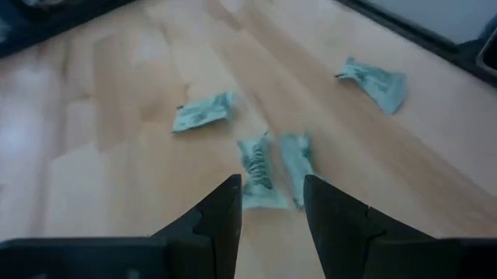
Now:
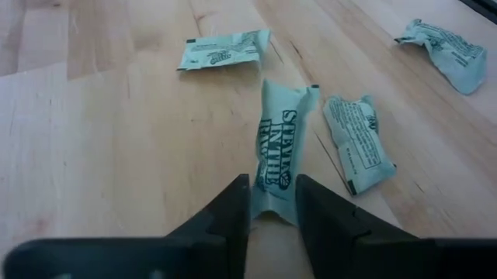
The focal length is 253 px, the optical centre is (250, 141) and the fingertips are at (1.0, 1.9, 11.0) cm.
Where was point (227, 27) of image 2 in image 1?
[206, 90]
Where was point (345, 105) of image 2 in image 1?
[290, 141]
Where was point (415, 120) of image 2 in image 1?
[348, 138]
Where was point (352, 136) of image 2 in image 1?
[293, 165]
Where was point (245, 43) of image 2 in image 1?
[217, 103]
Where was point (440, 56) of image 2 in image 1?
[367, 86]
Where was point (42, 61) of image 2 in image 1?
[79, 142]
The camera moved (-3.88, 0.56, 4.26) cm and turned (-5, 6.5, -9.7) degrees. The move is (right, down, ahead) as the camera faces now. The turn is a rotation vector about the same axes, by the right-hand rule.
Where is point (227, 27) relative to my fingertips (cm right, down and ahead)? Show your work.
Same point in image 1: (206, 90)
Lens distortion: small
Corrected for the turn = (206, 90) rotated by (5, -6.5, 9.7) degrees = (186, 55)
Shift in x = 186 − 227 = -41 px
Pixels from centre = 186 − 250 = -64 px
Depth = (focal length × move right − pixels from centre × move ahead) / shift = (253 × (-3.88) − (-64) × 4.26) / (-41) = (-981.64 − (-272.64)) / (-41) = -709 / (-41) = 17.3 cm
Right of the camera = (x − centre x) × depth / focal length = (227 − 250) × 17.3 / 253 = -1.6 cm
Down from the camera = (y − centre y) × depth / focal length = (27 − 141) × 17.3 / 253 = -7.8 cm
Offset = (right, down, depth) − fingertips = (-1.6, -7.8, 17.3) − (1.0, 1.9, 11.0) = (-2.6, -9.7, 6.3) cm
Would the fingertips close on that exact spot? no
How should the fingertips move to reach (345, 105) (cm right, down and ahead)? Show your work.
Same point in image 1: (290, 141)
Lens distortion: small
Corrected for the turn = (290, 141) rotated by (5, -6.5, 9.7) degrees = (262, 123)
Shift in x = 262 − 345 = -83 px
Pixels from centre = 262 − 250 = 12 px
Depth = (focal length × move right − pixels from centre × move ahead) / shift = (253 × (-3.88) − 12 × 4.26) / (-83) = (-981.64 − 51.12) / (-83) = -1032.76 / (-83) = 12.4 cm
Right of the camera = (x − centre x) × depth / focal length = (345 − 250) × 12.4 / 253 = 4.7 cm
Down from the camera = (y − centre y) × depth / focal length = (105 − 141) × 12.4 / 253 = -1.8 cm
Offset = (right, down, depth) − fingertips = (4.7, -1.8, 12.4) − (1.0, 1.9, 11.0) = (3.7, -3.7, 1.4) cm
Would the fingertips close on that exact spot? no
